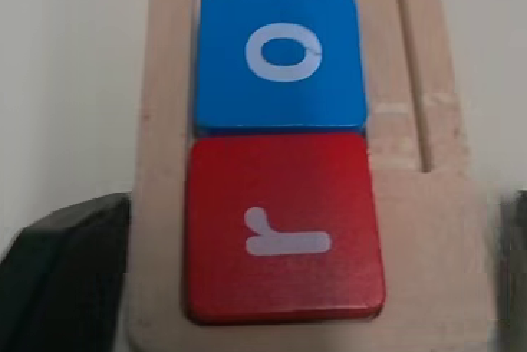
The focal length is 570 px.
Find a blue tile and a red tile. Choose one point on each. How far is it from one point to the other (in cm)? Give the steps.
Blue tile: at (277, 51), depth ≈ 10.6 cm
Red tile: at (282, 211), depth ≈ 9.4 cm
Offset across the image ≈ 2.9 cm
Depth offset = 10.6 − 9.4 = 1.2 cm
Distance = √(offset across the image² + depth offset²) = √(2.9² + 1.2²) = 3.1 cm
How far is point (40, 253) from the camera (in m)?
0.074
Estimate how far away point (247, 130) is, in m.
0.100
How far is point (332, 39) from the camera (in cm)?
10.8
